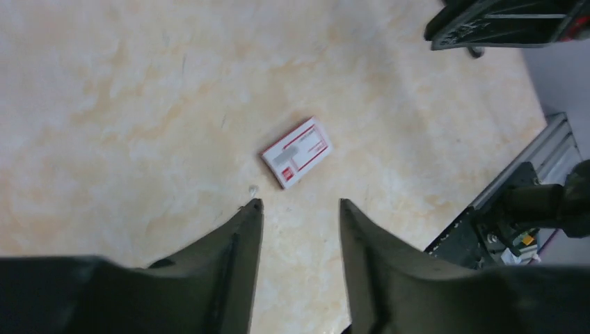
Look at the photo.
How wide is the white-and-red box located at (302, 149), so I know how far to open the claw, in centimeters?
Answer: about 3.8 cm
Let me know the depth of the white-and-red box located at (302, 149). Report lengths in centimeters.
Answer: about 28.1 cm
